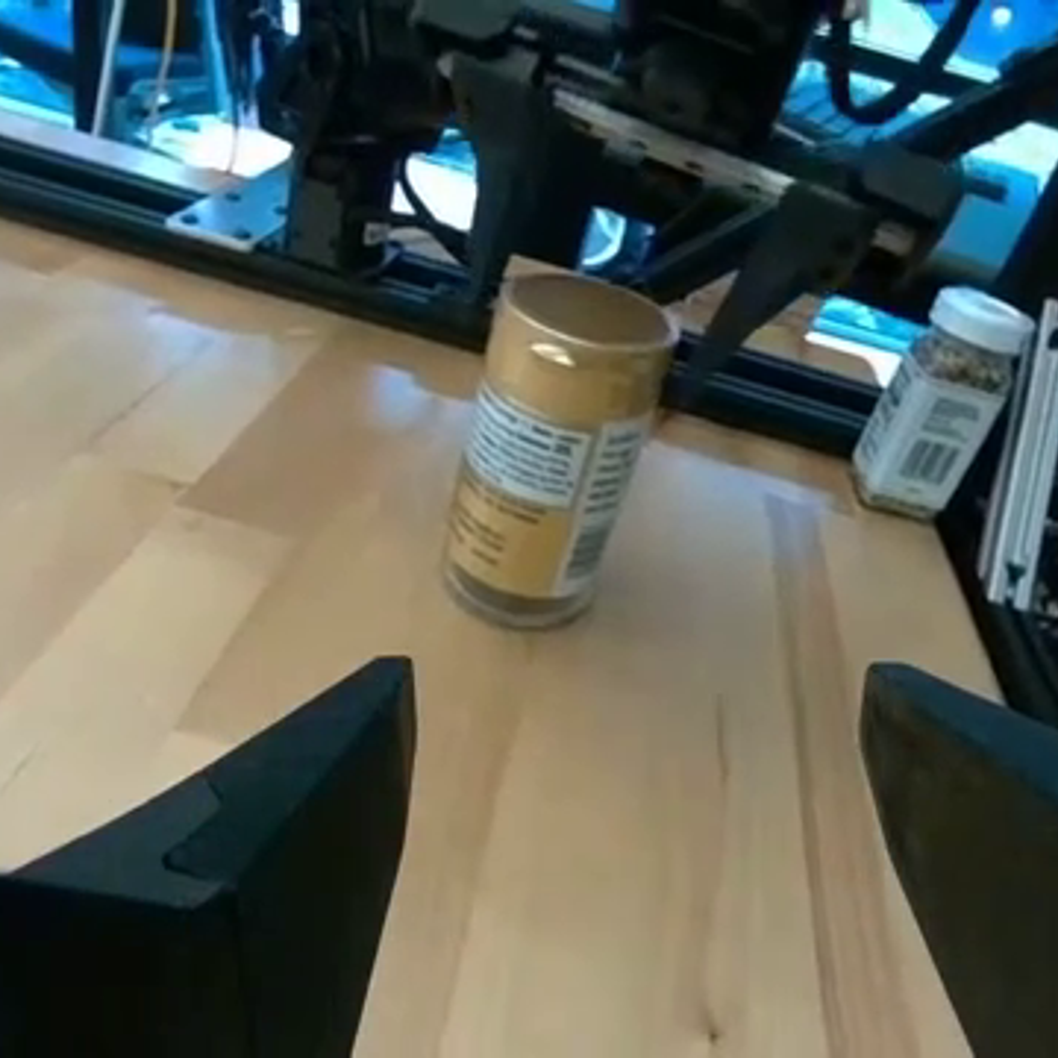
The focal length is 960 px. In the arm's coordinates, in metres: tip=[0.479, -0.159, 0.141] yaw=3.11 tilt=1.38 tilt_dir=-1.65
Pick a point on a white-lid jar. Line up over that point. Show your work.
White-lid jar: pixel (938, 398)
Going straight down, the gripper lands: below the image
Error right in the image: about 0.201 m
Error up in the image: about 0.334 m
Image right, in the arm's axes = (cos(yaw), sin(yaw)) = (cos(3.11), sin(3.11)) = (-1.000, 0.032)
Image up, in the arm's axes = (-sin(yaw), cos(yaw)) = (-0.032, -1.000)
Move = error right * image right + error up * image up = 0.201 * (-1.000, 0.032) + 0.334 * (-0.032, -1.000) = (-0.212, -0.328) m
Goal = tip + move = (0.479, -0.159) + (-0.212, -0.328) = (0.267, -0.487) m
Distance to move = sqrt((-0.212)^2 + (-0.328)^2) = 0.391 m
Lined up already (within 0.02 m)? 0.391 >= 0.02, so no
